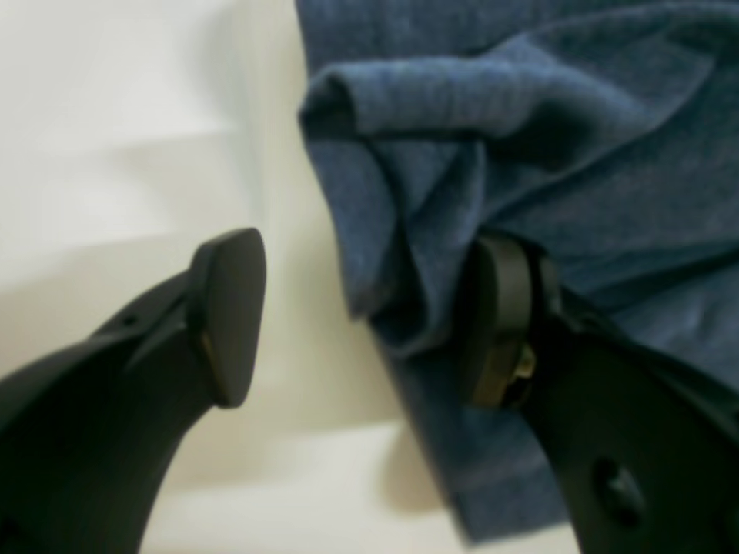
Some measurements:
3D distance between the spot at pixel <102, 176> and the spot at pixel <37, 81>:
35 millimetres
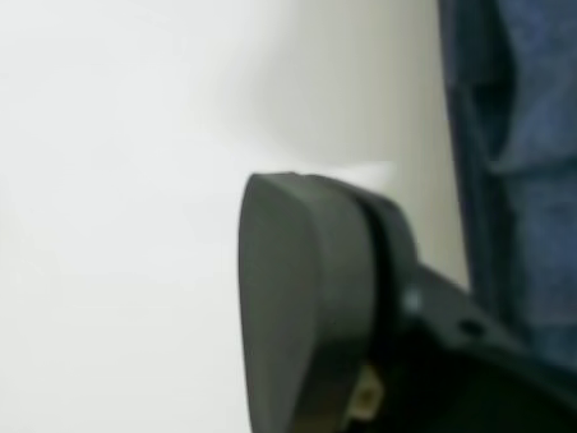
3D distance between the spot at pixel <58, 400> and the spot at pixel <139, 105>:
98 millimetres
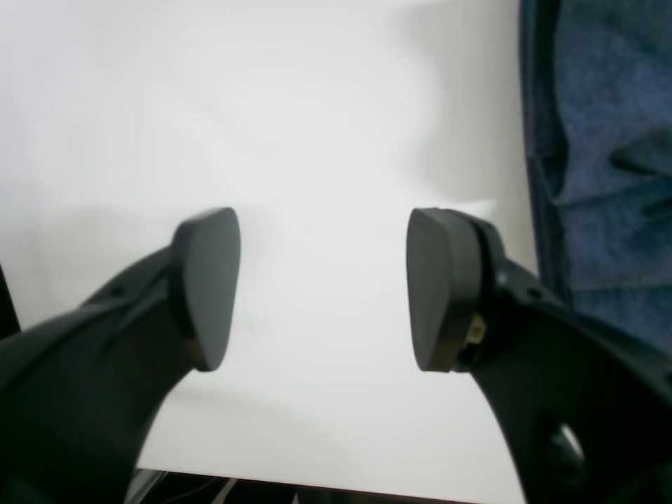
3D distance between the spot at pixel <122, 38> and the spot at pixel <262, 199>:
134 millimetres
